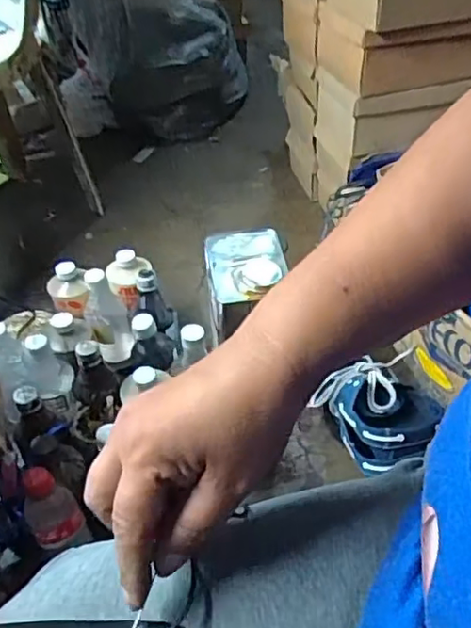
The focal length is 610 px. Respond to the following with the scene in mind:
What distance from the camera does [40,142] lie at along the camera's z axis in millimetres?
1573

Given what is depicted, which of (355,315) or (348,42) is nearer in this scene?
(355,315)

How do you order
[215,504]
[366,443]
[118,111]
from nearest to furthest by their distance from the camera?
1. [215,504]
2. [366,443]
3. [118,111]

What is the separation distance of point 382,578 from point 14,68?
0.95 meters

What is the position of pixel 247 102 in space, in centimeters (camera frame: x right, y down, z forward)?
(3.6, -54.6, 163.0)

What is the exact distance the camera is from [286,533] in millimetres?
322

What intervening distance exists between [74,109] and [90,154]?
0.700 feet

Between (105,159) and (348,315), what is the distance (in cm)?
127.4

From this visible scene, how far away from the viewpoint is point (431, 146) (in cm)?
32.1

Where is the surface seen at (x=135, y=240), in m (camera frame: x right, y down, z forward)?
(-0.204, -0.147, 1.283)

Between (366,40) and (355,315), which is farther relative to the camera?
(366,40)

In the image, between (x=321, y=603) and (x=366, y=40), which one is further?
(x=366, y=40)

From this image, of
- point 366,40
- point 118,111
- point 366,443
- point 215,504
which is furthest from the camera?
point 118,111

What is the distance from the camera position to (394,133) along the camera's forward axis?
108.4 cm

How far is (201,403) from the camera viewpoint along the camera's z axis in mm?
275

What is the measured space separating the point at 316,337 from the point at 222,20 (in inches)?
58.70

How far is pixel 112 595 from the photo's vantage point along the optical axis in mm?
305

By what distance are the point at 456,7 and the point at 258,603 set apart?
0.97 metres

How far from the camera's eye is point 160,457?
0.873 ft

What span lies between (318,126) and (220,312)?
0.57 meters

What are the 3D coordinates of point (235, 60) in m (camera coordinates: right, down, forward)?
(0.007, -0.647, 1.625)

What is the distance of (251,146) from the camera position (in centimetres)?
153.0

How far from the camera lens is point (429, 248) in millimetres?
303
